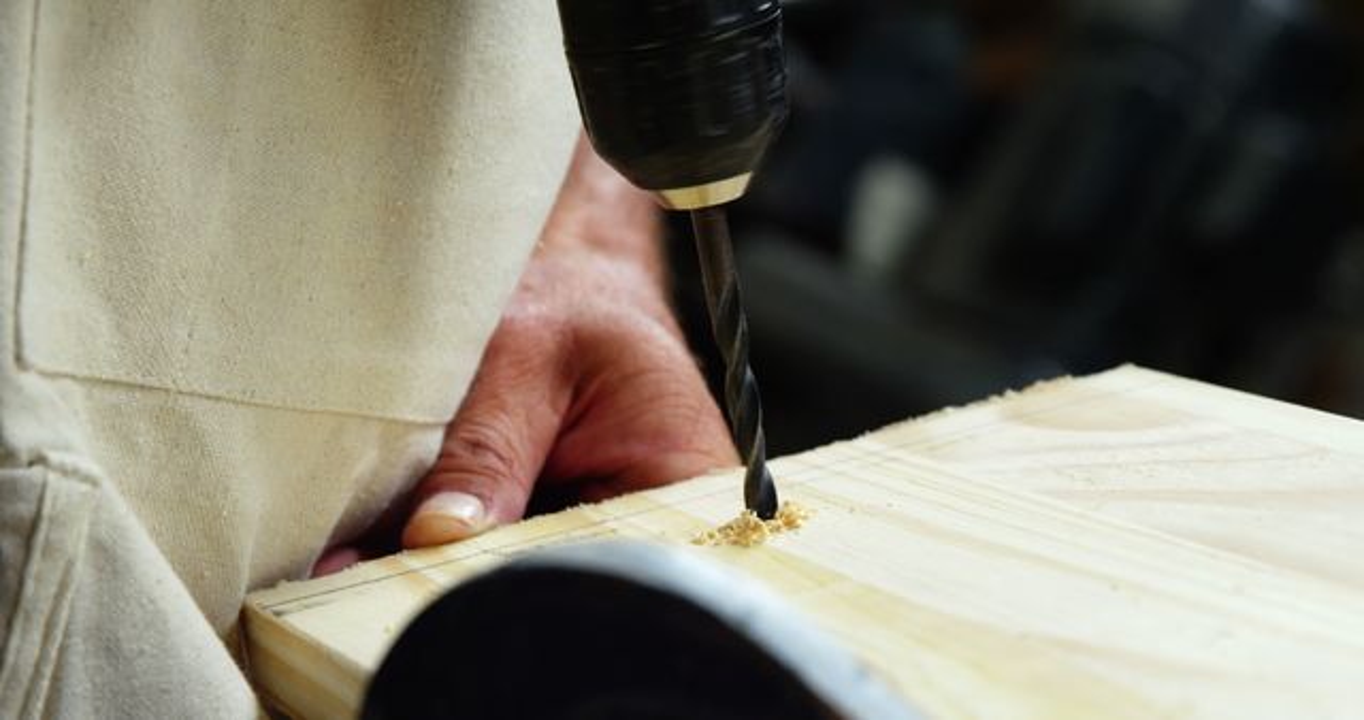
> What's the distance from my viewpoint to the sawdust pile seen at (755, 527)? Use a full sentence.
The distance between the lens and the sawdust pile seen at (755, 527) is 0.537 metres.
> Tell me how long the sawdust pile seen at (755, 527) is, end to end. Use a full sentence.
At full length, the sawdust pile seen at (755, 527) measures close to 0.029 metres.
> Please report the distance between the lens and the drill bit seen at (734, 356). Use a full sentence.
Measured from the camera, the drill bit seen at (734, 356) is 0.522 metres away.
